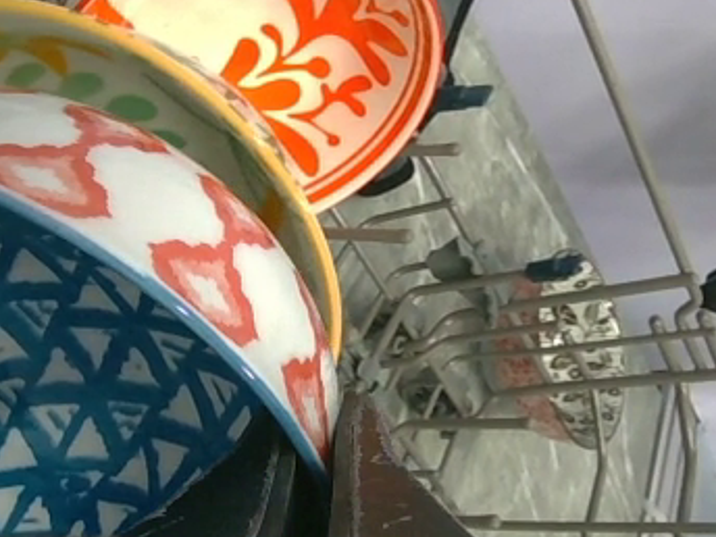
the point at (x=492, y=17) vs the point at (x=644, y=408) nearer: The point at (x=492, y=17)
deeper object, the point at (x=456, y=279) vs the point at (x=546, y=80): The point at (x=546, y=80)
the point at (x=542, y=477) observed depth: 52.7 cm
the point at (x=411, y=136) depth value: 28.1 cm
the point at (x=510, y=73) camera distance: 60.2 cm
